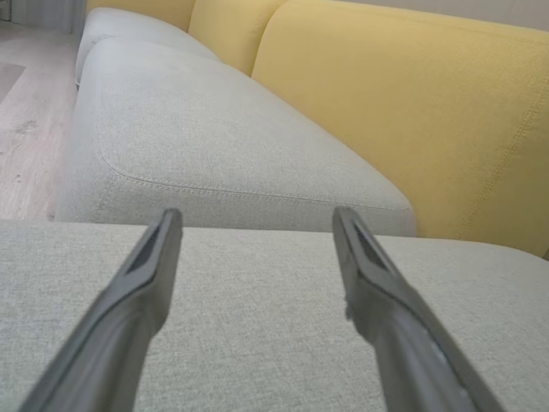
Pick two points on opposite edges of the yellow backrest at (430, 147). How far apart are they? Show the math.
Actual span ≈ 43.2 cm
Opposite edges: (418, 226), (452, 17)
Apparent span = √((452 - 418)² + (226 - 17)²) = 212 px
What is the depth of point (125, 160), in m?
0.49
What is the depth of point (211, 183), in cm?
50.2
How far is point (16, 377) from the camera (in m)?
0.16
